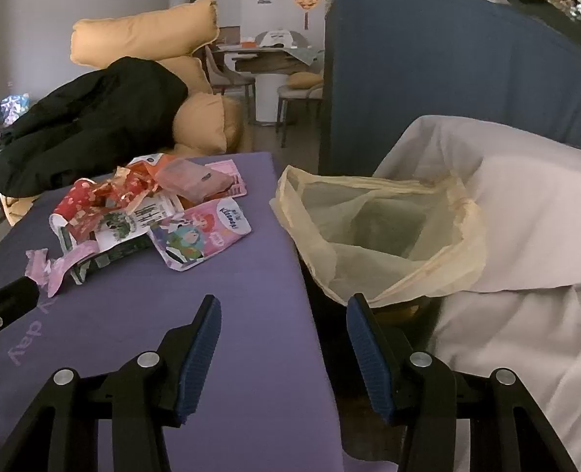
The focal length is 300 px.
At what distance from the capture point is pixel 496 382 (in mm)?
62

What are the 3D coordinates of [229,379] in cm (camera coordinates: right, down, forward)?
(-4.5, 10.9, 20.6)

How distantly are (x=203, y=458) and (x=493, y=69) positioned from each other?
70.7 cm

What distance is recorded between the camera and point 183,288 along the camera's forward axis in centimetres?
28.6

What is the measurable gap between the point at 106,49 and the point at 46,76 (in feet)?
5.08

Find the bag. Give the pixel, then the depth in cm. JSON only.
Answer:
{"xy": [380, 235], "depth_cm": 45.5}

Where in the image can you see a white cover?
(551, 216)

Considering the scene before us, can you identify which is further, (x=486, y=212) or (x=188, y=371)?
(x=486, y=212)

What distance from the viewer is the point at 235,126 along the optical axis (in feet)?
2.24

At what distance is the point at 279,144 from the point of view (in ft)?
7.93

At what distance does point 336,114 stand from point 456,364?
451 millimetres

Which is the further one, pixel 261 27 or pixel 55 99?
pixel 261 27

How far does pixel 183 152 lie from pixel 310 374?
65.5 centimetres

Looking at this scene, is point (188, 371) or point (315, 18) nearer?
point (188, 371)

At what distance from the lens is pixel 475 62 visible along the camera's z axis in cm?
42.2

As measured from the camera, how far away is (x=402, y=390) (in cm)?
6.8

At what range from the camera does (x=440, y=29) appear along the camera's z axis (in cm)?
39.8

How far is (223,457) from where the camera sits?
155 millimetres

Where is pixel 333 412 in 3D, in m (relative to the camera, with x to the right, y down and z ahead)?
(0.031, 0.124, 0.184)
